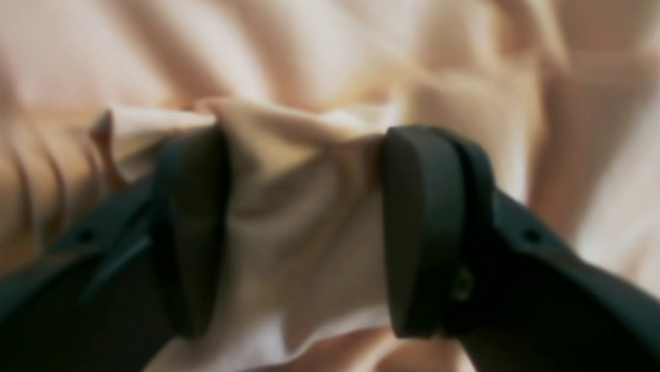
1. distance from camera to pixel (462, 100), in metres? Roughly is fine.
around 0.12 m
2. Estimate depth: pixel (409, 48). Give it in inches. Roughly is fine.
around 5 in
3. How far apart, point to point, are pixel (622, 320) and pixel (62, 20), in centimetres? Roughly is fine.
around 11 cm
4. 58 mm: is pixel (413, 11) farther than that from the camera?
yep
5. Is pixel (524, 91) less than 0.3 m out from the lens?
yep
